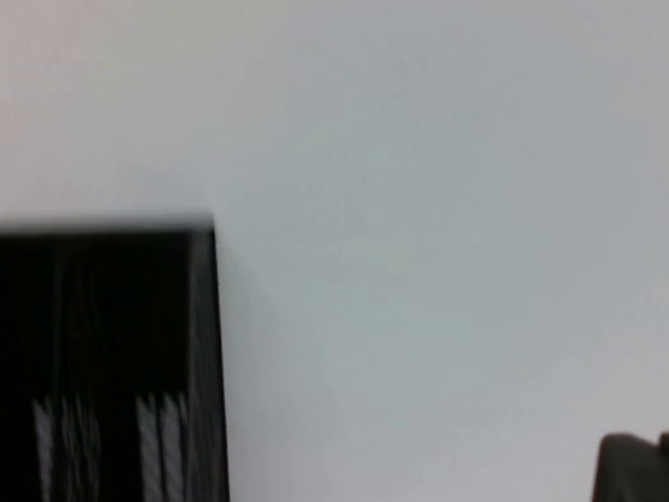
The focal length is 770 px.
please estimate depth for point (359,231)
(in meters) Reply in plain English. The camera's distance to point (359,231) comes out to 0.575 m.
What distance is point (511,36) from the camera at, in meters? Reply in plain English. From the lens, point (511,36) is about 0.551 m away.
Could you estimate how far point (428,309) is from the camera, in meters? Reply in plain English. The distance between the lens and point (428,309) is 0.583 m.
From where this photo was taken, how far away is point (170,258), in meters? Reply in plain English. Seen from the camera, point (170,258) lies at a depth of 0.538 m.
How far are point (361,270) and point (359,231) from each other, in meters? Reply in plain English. The estimated distance from point (359,231) to point (361,270) is 0.029 m.
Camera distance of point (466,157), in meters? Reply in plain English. The estimated depth of point (466,157) from the camera is 0.564 m.
